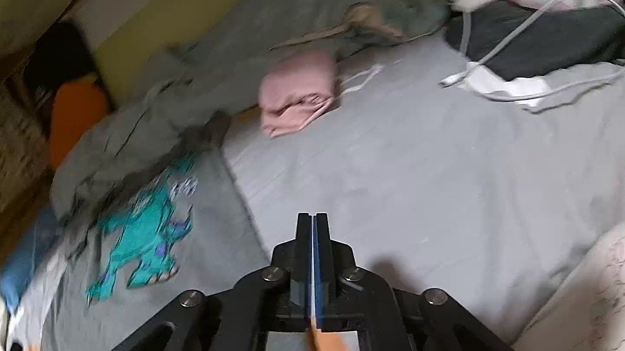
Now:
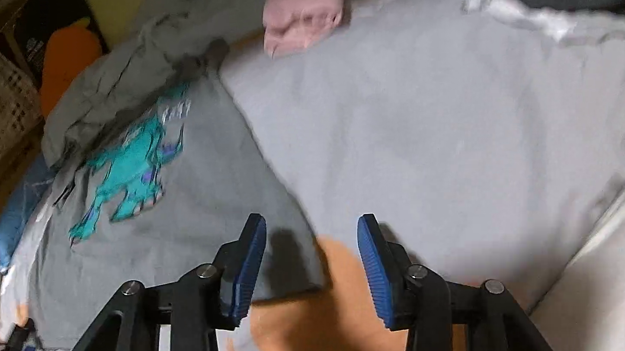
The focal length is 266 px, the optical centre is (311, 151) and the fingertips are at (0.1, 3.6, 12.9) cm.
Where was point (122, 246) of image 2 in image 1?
[138, 311]
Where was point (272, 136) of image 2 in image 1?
[269, 228]
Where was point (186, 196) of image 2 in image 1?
[197, 274]
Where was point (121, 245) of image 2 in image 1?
[138, 310]
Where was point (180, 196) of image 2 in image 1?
[192, 274]
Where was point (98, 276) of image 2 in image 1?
[117, 334]
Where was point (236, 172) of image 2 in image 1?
[240, 260]
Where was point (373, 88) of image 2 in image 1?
[357, 181]
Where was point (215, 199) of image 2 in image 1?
[223, 282]
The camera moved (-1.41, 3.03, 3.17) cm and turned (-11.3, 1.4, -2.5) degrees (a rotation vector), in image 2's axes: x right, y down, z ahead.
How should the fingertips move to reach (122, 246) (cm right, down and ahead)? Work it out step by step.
Match in image 1: (138, 311)
Lens distortion: too large to triangulate
Estimated depth ≈ 19.2 cm
Right of the camera ≈ -17.8 cm
Down from the camera ≈ 8.9 cm
From the fingertips = (right, down, depth) - fingertips = (-17.8, 8.9, 19.2) - (0.1, 3.6, 12.9) = (-17.9, 5.3, 6.3) cm
If I closed now, would that point be between the fingertips? no
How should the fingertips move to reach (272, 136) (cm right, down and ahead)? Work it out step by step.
Match in image 1: (269, 228)
Lens distortion: too large to triangulate
Estimated depth ≈ 21.5 cm
Right of the camera = (x - centre x) * depth / focal length = (272 - 311) * 21.5 / 266 = -3.2 cm
Down from the camera = (y - centre y) * depth / focal length = (136 - 151) * 21.5 / 266 = -1.2 cm
From the fingertips = (right, down, depth) - fingertips = (-3.2, -1.2, 21.5) - (0.1, 3.6, 12.9) = (-3.3, -4.8, 8.6) cm
If I closed now, would that point be between the fingertips? no
